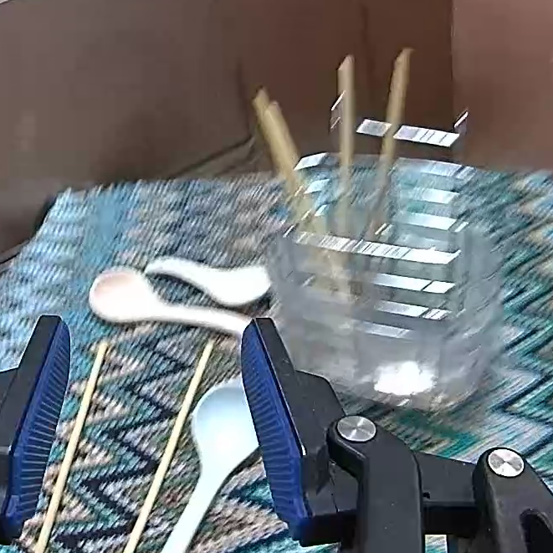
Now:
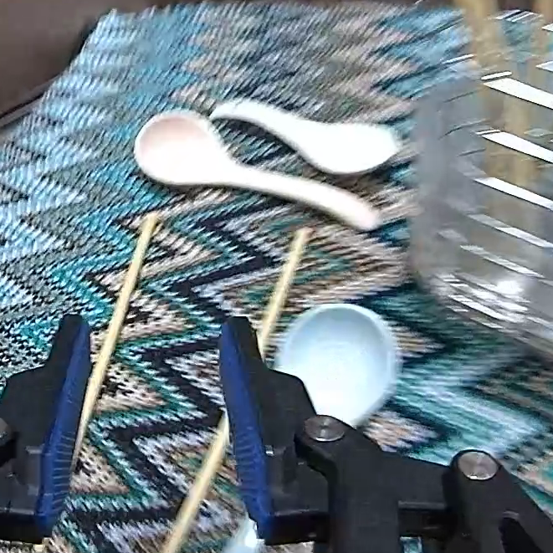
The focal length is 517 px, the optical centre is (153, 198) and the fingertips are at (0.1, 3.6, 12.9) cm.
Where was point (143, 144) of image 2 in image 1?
[95, 292]
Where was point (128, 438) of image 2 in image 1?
[95, 484]
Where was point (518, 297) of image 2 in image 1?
[350, 365]
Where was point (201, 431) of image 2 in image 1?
[145, 474]
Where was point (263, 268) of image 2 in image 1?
[183, 370]
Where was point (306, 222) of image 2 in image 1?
[212, 338]
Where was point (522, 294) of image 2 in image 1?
[351, 363]
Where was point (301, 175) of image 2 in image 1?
[209, 307]
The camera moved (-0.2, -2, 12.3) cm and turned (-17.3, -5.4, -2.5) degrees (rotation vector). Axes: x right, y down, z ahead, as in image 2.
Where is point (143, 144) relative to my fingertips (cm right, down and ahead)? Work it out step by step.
In image 1: (95, 292)
Lens distortion: too large to triangulate
Depth: about 30.9 cm
Right of the camera = (x - centre x) * depth / focal length = (143 - 153) * 30.9 / 517 = -0.6 cm
Down from the camera = (y - centre y) * depth / focal length = (144 - 198) * 30.9 / 517 = -3.2 cm
From the fingertips = (right, down, depth) - fingertips = (-0.6, -3.2, 30.9) - (0.1, 3.6, 12.9) = (-0.7, -6.8, 18.0) cm
Is that point where the fingertips would close? no
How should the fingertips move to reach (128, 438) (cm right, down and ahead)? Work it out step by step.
In image 1: (95, 484)
Lens distortion: too large to triangulate
Depth: about 21.1 cm
Right of the camera: about -1.1 cm
Down from the camera: about 10.6 cm
From the fingertips = (right, down, depth) - fingertips = (-1.1, 10.6, 21.1) - (0.1, 3.6, 12.9) = (-1.2, 7.0, 8.2) cm
Is that point where the fingertips would close? no
